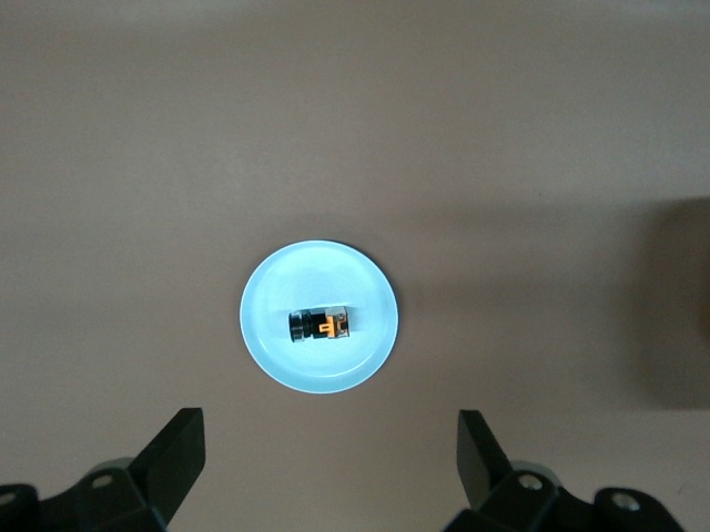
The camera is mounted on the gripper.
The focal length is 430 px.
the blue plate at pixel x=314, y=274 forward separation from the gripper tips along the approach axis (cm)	34.3
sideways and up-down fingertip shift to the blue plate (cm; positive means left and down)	(+4.2, -2.8)
